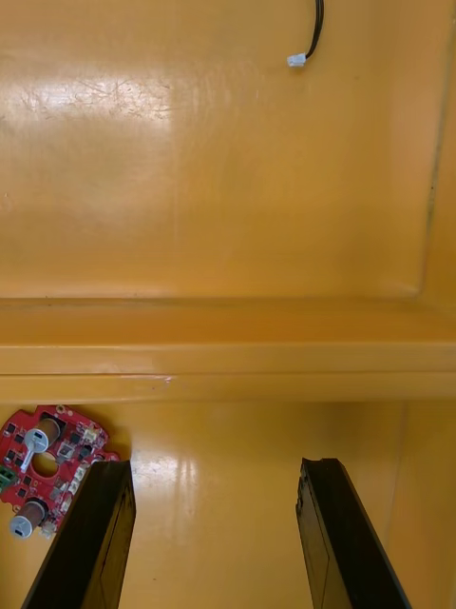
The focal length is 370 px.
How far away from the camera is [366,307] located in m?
0.221

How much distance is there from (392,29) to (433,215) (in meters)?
0.104

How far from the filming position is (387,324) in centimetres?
19.4

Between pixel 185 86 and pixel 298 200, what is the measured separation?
3.49 inches

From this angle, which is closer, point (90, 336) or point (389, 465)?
point (90, 336)

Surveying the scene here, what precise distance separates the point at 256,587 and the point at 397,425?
0.168 meters

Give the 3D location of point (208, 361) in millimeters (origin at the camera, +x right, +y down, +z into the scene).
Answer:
(-5, 30, 171)

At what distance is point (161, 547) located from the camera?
27.3cm

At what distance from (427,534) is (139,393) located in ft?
0.675

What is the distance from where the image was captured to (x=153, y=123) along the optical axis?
0.206 m

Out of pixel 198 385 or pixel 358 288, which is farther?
pixel 358 288

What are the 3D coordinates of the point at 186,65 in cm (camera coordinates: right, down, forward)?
(-1.7, -12.4, 20.0)

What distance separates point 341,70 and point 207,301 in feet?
0.488

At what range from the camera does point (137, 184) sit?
0.214 m

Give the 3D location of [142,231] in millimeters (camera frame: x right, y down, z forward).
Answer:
(-45, -37, 220)

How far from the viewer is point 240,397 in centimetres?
17.6

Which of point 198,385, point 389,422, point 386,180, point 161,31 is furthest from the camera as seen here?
point 389,422

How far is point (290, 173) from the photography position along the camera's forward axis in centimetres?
21.5

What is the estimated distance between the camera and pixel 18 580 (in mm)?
278

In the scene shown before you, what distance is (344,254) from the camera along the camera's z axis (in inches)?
8.93

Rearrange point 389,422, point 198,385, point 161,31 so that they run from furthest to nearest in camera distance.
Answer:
point 389,422, point 161,31, point 198,385

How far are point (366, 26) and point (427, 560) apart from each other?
31.6cm

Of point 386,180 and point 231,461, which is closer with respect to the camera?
point 386,180
